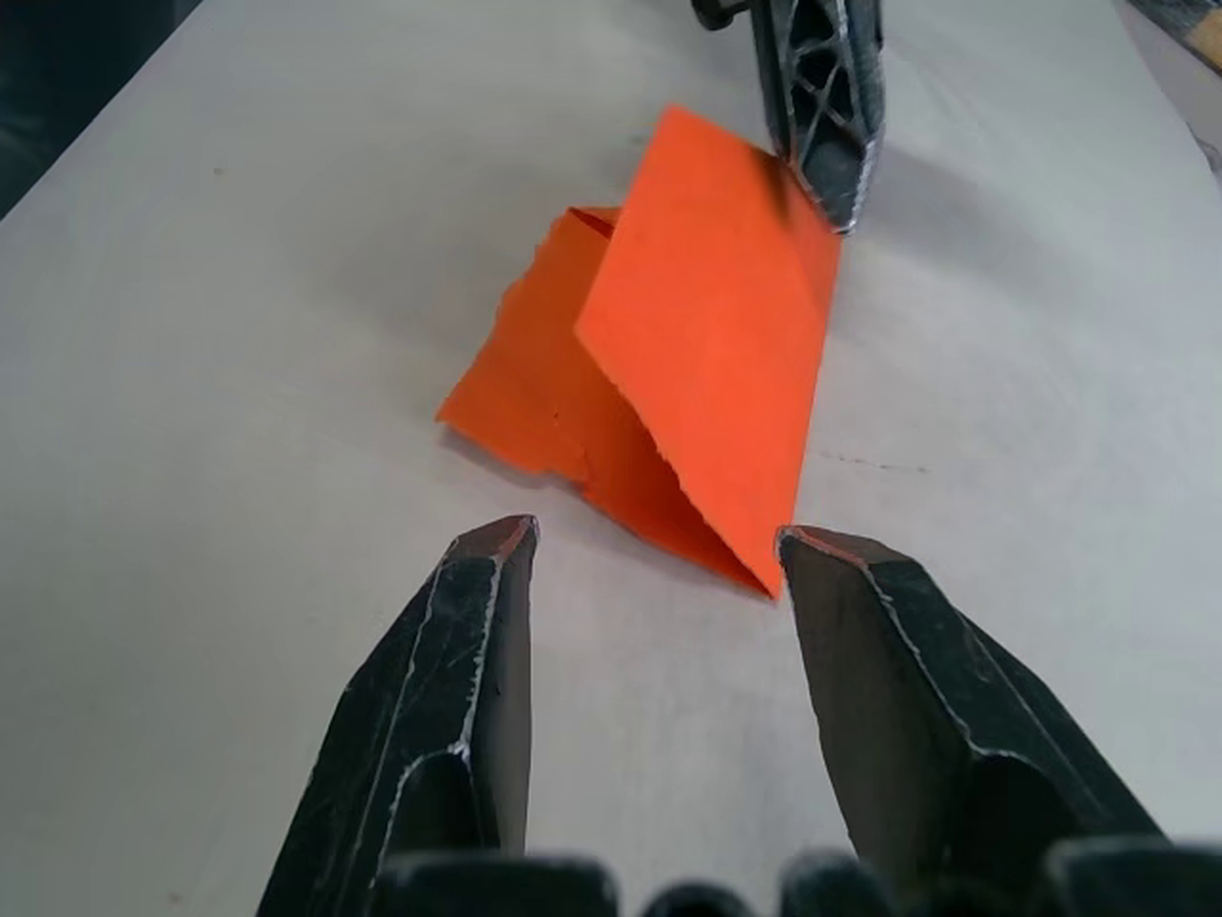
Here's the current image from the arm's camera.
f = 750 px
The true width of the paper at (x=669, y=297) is 7.2 centimeters.
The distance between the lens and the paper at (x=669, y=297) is 14.6 centimeters.
